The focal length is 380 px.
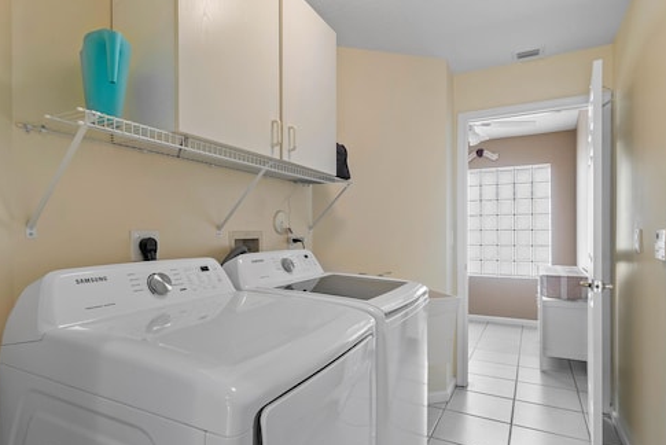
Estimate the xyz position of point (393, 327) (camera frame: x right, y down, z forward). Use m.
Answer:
(0.19, 0.34, 1.25)

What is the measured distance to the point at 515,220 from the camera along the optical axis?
5310 mm

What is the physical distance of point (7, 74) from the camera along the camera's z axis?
101 cm

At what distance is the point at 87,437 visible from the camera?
73 centimetres

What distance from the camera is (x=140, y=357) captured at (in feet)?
2.29

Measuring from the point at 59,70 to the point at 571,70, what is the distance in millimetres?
3124

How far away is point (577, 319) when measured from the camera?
10.9 feet

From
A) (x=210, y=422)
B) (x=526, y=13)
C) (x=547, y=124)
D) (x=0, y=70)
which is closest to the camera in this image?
(x=210, y=422)

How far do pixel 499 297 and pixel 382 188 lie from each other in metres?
3.22

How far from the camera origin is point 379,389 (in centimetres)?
117

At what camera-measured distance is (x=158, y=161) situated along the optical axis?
1431 mm

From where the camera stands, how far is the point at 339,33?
2.55 meters

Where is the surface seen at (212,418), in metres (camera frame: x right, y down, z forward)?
(-0.19, 0.31, 0.60)

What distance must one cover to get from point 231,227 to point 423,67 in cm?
197

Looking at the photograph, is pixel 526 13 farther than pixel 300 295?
Yes

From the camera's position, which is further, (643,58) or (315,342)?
(643,58)

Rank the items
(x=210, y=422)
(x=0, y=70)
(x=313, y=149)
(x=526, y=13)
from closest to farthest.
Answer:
(x=210, y=422), (x=0, y=70), (x=313, y=149), (x=526, y=13)

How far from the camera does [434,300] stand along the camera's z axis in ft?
8.63

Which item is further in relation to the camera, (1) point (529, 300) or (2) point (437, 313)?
(1) point (529, 300)

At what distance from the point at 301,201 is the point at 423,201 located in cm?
100

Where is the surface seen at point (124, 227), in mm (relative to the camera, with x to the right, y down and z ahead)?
(-732, 17, 1300)

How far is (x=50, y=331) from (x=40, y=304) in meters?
0.08

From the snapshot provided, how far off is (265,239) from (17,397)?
4.18 feet
